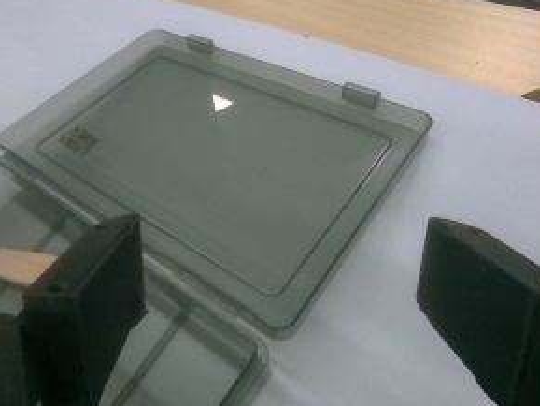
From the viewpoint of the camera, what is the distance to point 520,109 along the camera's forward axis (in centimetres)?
21.6

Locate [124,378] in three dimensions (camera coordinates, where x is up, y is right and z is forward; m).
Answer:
(-0.078, -0.064, 0.173)

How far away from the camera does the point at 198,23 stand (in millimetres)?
296

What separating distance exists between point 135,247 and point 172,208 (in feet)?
0.429

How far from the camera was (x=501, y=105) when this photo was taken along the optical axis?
0.218 meters

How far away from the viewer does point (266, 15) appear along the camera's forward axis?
0.319m

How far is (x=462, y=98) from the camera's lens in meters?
0.224

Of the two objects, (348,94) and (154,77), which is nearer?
(348,94)

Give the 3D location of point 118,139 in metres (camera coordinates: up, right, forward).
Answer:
(0.040, -0.095, 0.249)

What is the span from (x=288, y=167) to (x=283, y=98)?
0.051 meters

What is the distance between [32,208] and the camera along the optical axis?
0.757 ft

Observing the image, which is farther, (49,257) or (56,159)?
(56,159)

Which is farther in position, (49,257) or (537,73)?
(537,73)

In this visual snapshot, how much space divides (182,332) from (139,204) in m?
0.078

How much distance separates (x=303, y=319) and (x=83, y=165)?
0.163 meters

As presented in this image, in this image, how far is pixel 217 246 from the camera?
0.659 feet

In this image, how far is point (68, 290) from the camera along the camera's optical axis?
0.061 metres

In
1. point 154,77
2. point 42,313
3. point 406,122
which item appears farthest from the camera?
point 154,77

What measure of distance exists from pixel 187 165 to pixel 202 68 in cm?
7.9

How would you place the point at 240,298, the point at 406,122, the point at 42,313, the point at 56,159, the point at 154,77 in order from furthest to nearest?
the point at 154,77 → the point at 56,159 → the point at 406,122 → the point at 240,298 → the point at 42,313

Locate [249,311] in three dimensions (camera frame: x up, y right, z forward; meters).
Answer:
(-0.049, -0.010, 0.182)

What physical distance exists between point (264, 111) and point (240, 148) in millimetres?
29

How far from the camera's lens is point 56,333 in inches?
2.40
